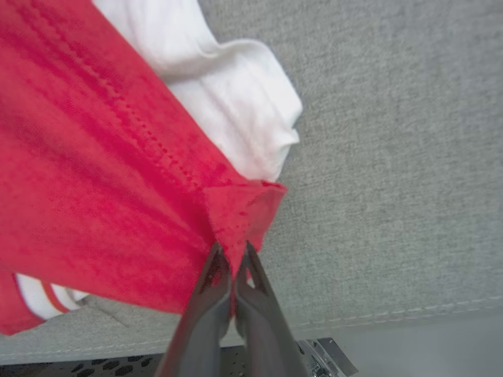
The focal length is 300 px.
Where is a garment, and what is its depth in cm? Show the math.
Pixel: (225, 78)
Endpoints: (176, 97), (244, 39)
Span in the image = sqrt((244 - 176)**2 + (97 - 39)**2) = 89 px
True span ~ 3.0 cm
Depth = focal length * true span / span in the image = 300 * 3.0 / 89 = 10.1 cm
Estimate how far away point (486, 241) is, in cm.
11.6
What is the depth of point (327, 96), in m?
0.105
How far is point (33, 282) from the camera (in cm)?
13.6
